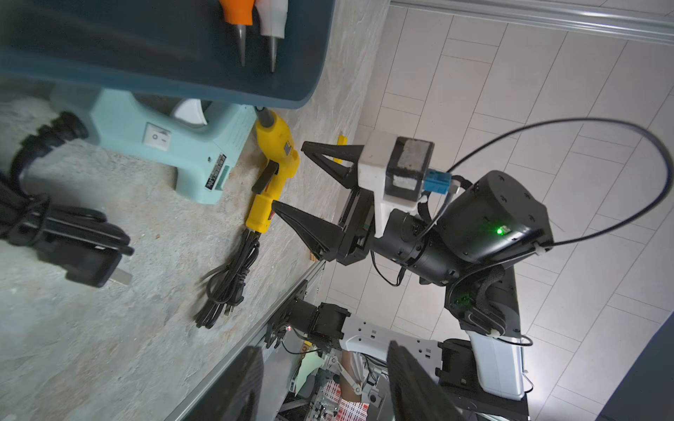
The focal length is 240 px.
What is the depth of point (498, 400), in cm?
35.6
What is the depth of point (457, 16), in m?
0.600
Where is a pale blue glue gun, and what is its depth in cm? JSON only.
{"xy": [195, 141], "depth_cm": 15.4}
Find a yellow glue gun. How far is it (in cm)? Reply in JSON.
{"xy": [275, 136], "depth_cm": 23.7}
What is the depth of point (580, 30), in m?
0.533
